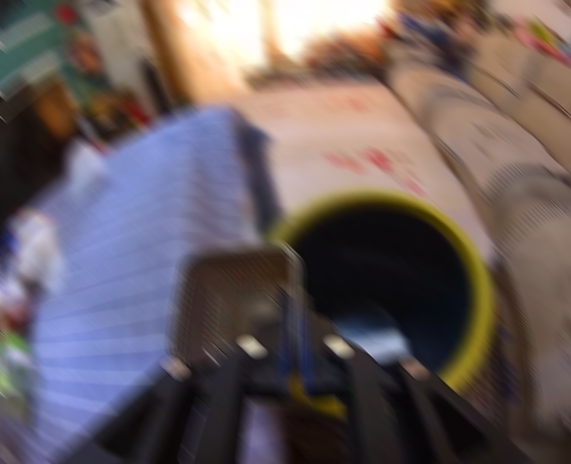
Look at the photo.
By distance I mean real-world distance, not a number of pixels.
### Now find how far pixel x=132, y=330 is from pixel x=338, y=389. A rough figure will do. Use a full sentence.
The real-world distance between pixel x=338, y=389 and pixel x=132, y=330 is approximately 17 cm.

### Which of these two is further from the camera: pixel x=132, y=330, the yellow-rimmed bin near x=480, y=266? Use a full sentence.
Ranking pixel x=132, y=330 and the yellow-rimmed bin near x=480, y=266 by depth, the farther comes out as the yellow-rimmed bin near x=480, y=266.

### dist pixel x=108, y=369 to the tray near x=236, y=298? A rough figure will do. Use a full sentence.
A straight line from pixel x=108, y=369 to the tray near x=236, y=298 would be 14 cm long.

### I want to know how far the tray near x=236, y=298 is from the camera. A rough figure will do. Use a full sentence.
The tray near x=236, y=298 lies at roughly 13 cm from the camera.

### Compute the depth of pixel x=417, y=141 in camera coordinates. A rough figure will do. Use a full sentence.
Relative to the camera, pixel x=417, y=141 sits at a depth of 112 cm.

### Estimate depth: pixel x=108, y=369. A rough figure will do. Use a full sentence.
The depth of pixel x=108, y=369 is 13 cm.

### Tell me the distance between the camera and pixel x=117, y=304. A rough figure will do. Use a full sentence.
The estimated depth of pixel x=117, y=304 from the camera is 17 cm.

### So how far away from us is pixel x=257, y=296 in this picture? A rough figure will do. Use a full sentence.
The depth of pixel x=257, y=296 is 13 cm.

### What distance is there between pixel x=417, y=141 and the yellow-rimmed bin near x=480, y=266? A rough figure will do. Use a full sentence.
distance from pixel x=417, y=141 to the yellow-rimmed bin near x=480, y=266 is roughly 120 cm

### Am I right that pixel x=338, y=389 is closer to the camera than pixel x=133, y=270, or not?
yes

